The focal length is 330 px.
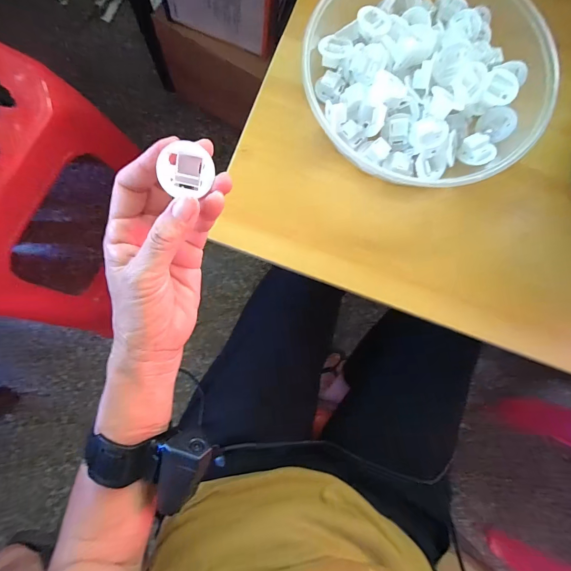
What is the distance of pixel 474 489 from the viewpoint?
0.893 metres

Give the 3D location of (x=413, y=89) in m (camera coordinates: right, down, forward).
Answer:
(0.120, -0.185, 0.314)

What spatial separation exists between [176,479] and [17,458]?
0.776m

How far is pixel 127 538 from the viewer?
260 mm

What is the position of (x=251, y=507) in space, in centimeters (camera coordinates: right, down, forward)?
(-3.5, 22.5, 33.5)

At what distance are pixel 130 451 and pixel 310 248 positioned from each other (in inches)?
9.07

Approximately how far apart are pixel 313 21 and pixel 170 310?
0.284 meters

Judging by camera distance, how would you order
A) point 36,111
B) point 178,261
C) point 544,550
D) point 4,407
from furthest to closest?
1. point 544,550
2. point 4,407
3. point 36,111
4. point 178,261

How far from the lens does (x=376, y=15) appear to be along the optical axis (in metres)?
0.316

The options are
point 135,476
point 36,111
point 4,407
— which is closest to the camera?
point 135,476

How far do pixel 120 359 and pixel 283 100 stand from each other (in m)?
0.287

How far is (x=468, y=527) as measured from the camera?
0.843 metres

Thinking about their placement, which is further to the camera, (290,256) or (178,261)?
(290,256)

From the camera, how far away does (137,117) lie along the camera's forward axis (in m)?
0.851

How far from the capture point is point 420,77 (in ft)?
1.009

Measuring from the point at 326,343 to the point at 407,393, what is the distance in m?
0.139

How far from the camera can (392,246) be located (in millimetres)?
324

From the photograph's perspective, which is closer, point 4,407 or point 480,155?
point 480,155

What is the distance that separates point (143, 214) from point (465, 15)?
0.355 m

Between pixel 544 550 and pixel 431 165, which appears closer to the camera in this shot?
pixel 431 165

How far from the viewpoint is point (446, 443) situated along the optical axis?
45.5cm

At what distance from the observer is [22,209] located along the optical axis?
1.353 ft

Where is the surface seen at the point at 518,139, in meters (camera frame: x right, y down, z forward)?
(0.212, -0.134, 0.310)
